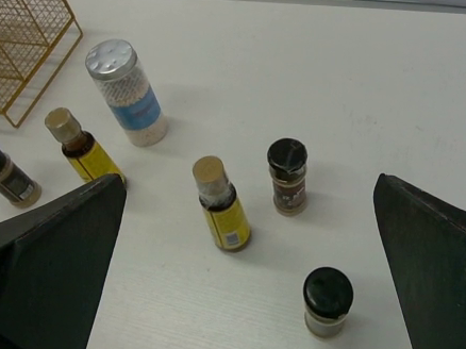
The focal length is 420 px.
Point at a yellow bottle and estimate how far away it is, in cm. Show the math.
Pixel: (81, 148)
Opposite edges: (69, 162), (96, 140)
Size in the image = √((96 − 69)² + (162 − 140)²) = 35 px
Actual size ≈ 3.7 cm
Depth = focal length × actual size ÷ size in the image = 420 × 3.7 ÷ 35 = 44.4 cm
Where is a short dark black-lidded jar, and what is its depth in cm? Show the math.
Pixel: (327, 289)
Opposite edges: (304, 302), (352, 302)
Size in the image = 352 − 304 = 48 px
Actual size ≈ 3.8 cm
Depth = focal length × actual size ÷ size in the image = 420 × 3.8 ÷ 48 = 33.2 cm
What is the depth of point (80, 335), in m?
0.112
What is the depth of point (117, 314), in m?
0.448
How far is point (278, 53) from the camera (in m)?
0.657
